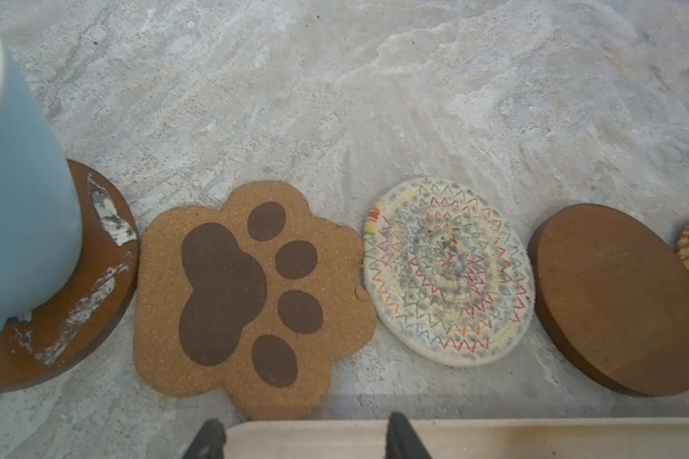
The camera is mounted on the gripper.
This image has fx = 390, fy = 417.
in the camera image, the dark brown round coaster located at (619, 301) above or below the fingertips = above
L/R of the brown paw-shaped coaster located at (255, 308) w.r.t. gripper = left
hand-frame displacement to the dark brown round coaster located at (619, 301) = right by 18.9 cm / down by 5.7 cm / forward by 11.9 cm
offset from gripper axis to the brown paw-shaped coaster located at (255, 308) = left by 2.0 cm / down by 4.0 cm
